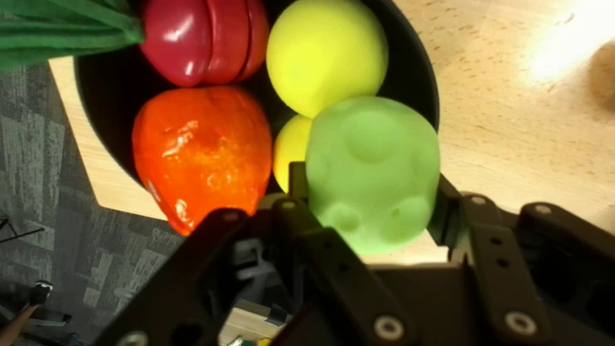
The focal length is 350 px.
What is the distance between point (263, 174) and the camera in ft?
0.601

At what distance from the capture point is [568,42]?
0.561 feet

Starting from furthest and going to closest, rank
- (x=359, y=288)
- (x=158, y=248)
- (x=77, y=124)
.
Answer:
(x=158, y=248), (x=77, y=124), (x=359, y=288)

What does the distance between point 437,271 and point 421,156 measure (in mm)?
50

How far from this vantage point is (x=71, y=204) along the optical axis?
1.605m

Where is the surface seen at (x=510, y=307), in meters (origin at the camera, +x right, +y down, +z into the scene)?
(0.041, 0.027, 0.072)

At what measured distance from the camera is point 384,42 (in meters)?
0.151

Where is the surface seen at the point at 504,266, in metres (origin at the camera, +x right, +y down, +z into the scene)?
(0.047, 0.022, 0.085)

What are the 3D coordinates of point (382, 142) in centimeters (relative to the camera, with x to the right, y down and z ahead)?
(2.7, -1.2, 13.1)

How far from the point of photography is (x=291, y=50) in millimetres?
149

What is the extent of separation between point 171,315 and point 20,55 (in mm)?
116

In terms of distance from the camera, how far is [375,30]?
0.483ft

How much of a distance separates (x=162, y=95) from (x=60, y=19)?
1.89 inches

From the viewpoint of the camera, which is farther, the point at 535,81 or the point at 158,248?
the point at 158,248

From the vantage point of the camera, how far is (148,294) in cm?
8.2

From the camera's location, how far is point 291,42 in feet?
0.487

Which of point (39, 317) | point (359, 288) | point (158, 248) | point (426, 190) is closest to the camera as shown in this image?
point (359, 288)

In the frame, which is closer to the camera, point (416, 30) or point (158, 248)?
point (416, 30)

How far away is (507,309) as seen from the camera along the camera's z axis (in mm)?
71

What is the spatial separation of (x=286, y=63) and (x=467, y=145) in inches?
5.00

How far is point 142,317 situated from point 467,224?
89 mm

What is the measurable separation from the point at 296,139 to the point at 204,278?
0.099m

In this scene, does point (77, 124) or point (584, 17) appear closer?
point (584, 17)
